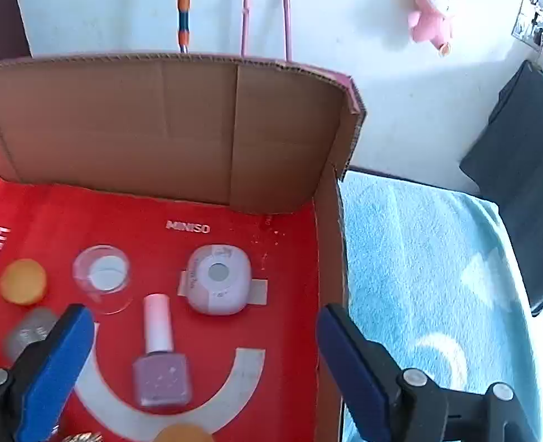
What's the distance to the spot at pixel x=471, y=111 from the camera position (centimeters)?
Close to 108.2 centimeters.
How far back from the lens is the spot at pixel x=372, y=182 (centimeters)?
Depth: 35.4 centimeters.
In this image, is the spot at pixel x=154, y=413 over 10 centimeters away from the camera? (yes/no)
Yes.
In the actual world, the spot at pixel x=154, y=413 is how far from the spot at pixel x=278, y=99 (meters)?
~0.214 meters
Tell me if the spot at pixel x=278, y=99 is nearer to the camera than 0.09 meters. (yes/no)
No.
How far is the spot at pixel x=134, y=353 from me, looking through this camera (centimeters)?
Estimated at 20.6 centimeters.
